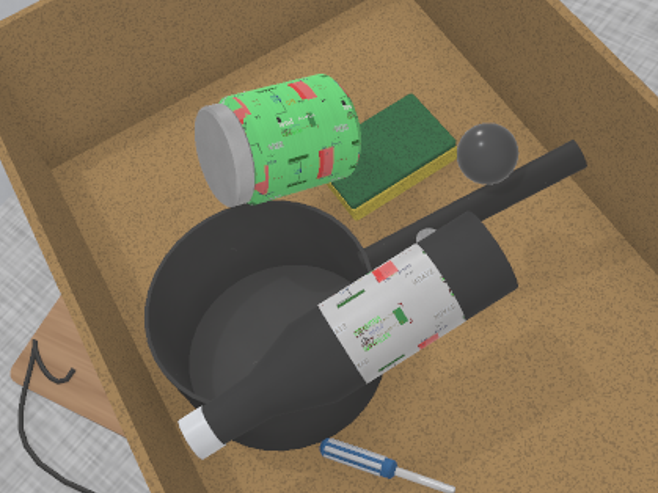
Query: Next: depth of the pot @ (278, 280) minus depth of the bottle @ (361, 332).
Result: 8.1 in.
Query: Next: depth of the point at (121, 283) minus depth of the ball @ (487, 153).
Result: 6.9 in.
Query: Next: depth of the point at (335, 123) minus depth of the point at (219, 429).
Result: 3.9 in.
